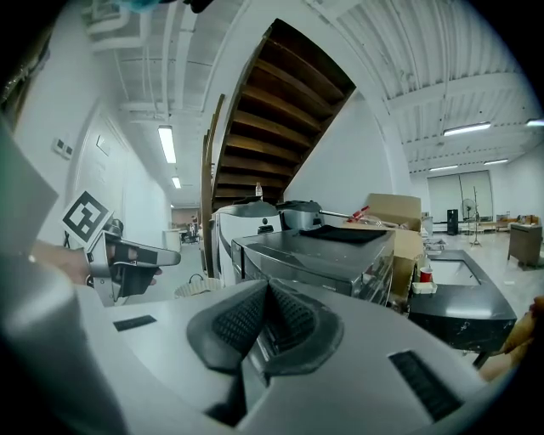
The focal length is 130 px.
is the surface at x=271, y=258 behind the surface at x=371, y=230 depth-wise nope
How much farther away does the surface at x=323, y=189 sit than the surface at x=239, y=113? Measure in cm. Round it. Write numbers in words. sixty centimetres
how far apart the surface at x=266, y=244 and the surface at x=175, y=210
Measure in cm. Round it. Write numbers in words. four hundred fifty-eight centimetres
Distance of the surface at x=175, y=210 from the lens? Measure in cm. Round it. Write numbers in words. three hundred seventy-six centimetres
